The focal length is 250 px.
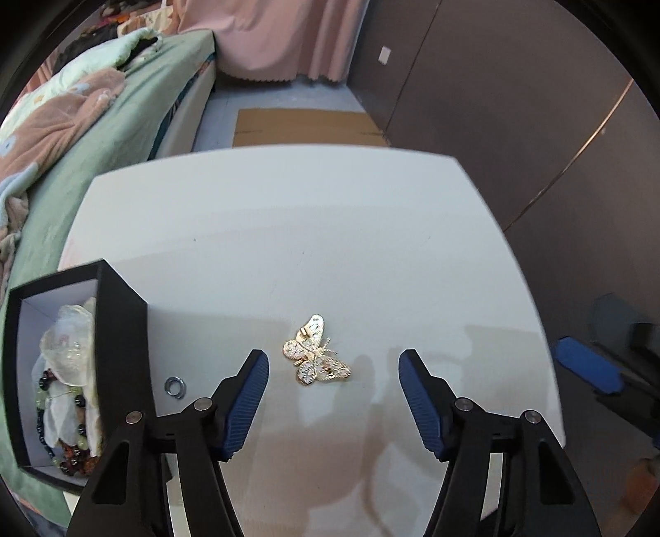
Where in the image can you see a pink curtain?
(268, 37)

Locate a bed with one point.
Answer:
[135,112]

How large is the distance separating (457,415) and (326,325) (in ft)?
0.326

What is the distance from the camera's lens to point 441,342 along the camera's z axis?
0.164 meters

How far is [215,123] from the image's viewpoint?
2.941 ft

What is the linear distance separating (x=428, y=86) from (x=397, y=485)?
104.6cm

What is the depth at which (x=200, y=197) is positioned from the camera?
178mm

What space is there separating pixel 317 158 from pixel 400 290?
148 mm

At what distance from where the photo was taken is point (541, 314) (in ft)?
1.495

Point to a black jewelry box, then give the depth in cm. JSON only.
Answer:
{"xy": [123, 338], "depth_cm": 9.4}

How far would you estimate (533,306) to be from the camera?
0.635ft

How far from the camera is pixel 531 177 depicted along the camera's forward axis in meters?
0.422

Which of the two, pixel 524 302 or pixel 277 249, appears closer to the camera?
pixel 277 249

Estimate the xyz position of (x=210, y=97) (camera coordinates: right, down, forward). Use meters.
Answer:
(-0.676, -1.053, 0.996)

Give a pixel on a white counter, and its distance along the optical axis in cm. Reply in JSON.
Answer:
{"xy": [288, 231], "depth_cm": 17.9}

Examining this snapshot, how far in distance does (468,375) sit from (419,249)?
10.5 cm

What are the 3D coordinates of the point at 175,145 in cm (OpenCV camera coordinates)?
(-40.5, -36.7, 49.0)

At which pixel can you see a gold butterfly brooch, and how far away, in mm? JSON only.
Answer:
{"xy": [316, 351], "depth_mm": 146}

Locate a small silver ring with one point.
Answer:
(175, 384)

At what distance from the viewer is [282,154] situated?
8.48 inches

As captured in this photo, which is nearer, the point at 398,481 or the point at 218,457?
the point at 218,457

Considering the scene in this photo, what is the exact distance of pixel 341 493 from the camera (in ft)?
0.365

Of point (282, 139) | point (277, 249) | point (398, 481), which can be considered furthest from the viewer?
point (282, 139)
